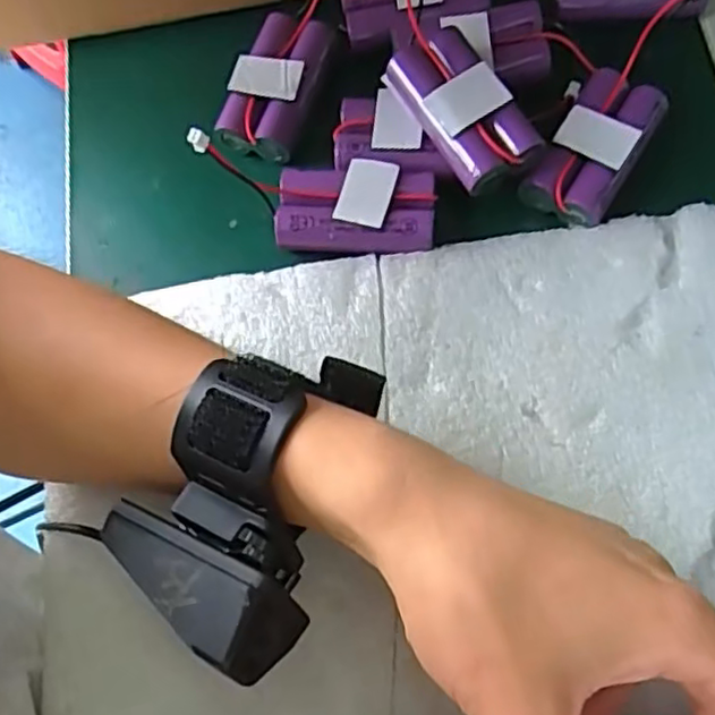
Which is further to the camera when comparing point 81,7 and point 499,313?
point 81,7

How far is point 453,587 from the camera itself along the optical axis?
182mm

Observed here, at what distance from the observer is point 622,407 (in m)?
0.272

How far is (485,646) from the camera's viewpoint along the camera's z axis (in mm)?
180

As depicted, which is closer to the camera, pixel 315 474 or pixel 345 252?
pixel 315 474

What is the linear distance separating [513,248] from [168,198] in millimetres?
157

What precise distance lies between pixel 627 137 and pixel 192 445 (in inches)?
8.45

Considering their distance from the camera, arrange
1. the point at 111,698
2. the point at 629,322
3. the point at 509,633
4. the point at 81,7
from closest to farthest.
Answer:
the point at 509,633
the point at 111,698
the point at 629,322
the point at 81,7

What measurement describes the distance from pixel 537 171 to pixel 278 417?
0.552 ft

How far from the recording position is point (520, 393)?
280 millimetres

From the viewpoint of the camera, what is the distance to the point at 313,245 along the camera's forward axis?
31.5cm

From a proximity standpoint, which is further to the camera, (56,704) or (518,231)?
(518,231)

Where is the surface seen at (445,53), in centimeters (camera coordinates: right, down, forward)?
(3.7, -12.6, 31.7)

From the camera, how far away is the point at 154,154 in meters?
0.350

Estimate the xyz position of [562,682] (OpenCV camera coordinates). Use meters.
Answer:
(0.053, 0.084, 0.182)

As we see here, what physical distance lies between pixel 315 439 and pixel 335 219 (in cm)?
13.1

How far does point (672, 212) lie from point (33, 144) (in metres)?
1.313

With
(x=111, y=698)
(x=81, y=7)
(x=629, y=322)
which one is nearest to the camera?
(x=111, y=698)

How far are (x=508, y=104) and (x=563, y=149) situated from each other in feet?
0.101

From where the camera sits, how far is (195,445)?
0.696ft

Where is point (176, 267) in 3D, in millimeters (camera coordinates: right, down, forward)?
(-79, -39, 329)

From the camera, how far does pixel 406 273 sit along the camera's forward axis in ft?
1.003

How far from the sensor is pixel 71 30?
37.5 cm
